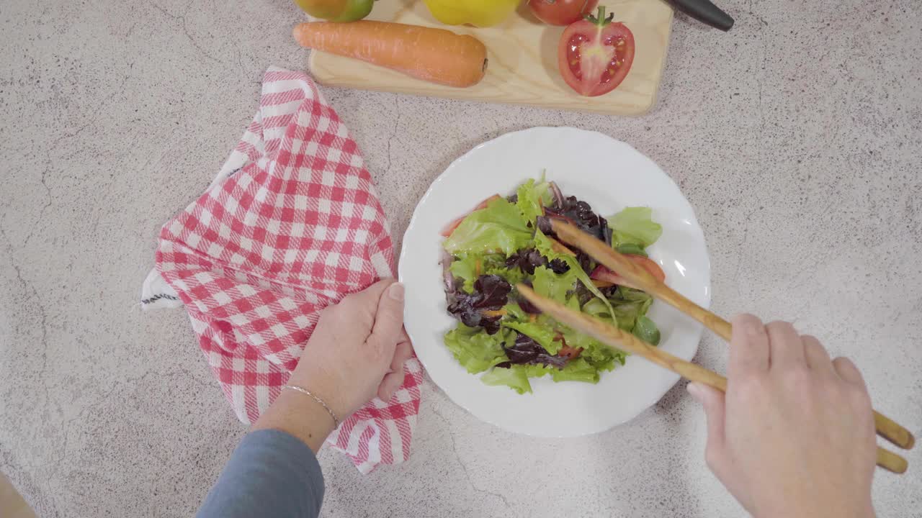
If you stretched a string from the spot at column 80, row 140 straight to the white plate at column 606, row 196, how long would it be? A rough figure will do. around 20 inches
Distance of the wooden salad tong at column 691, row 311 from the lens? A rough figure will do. around 22 inches
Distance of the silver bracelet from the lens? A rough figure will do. around 26 inches
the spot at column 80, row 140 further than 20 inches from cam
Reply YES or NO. YES
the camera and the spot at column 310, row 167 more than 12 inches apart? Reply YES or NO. YES
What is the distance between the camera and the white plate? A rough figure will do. around 26 inches
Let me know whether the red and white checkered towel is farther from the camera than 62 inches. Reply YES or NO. NO
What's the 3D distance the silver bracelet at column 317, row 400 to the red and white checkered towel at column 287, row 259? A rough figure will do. around 5 inches
